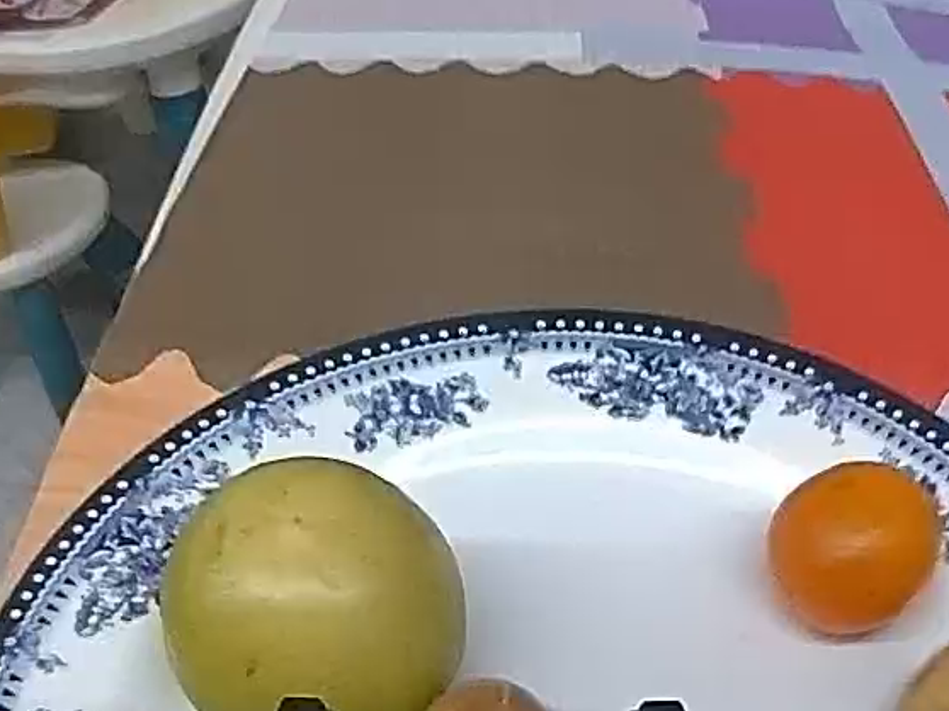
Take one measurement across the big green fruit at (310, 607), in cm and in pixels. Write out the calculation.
Actual size ~ 4.6 cm
Opposite edges: (161, 590), (465, 625)
Apparent size = sqrt((465 - 161)**2 + (625 - 590)**2) = 306 px
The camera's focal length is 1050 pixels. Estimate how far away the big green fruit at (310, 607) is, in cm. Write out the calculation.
Depth = focal length * actual size / apparent size = 1050 * 4.6 / 306 = 15.8 cm
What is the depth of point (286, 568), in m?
0.146
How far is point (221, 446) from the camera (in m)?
0.205
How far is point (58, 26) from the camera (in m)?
0.981
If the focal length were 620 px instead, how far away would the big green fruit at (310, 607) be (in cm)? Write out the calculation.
Depth = focal length * actual size / apparent size = 620 * 4.6 / 306 = 9.3 cm
